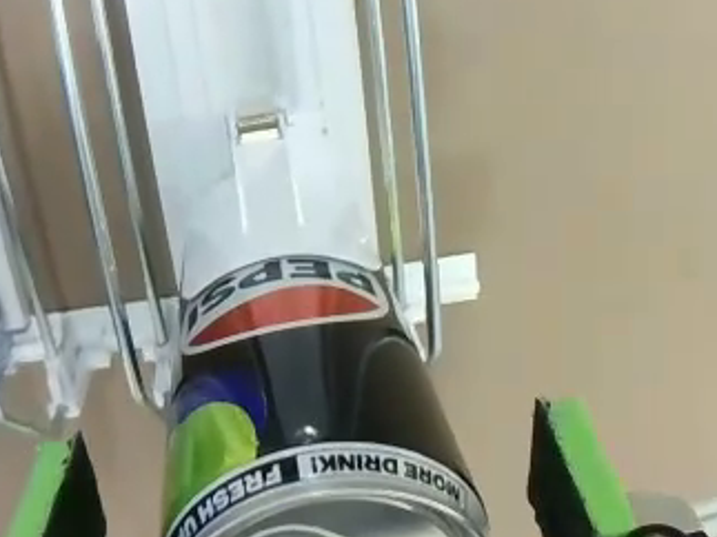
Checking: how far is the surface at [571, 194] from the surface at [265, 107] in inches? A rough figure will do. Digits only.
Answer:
4
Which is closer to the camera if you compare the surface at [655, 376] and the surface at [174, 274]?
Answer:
surface at [174, 274]
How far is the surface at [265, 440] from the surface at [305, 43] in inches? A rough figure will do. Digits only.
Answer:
5
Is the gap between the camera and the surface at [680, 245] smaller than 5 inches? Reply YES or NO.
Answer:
NO
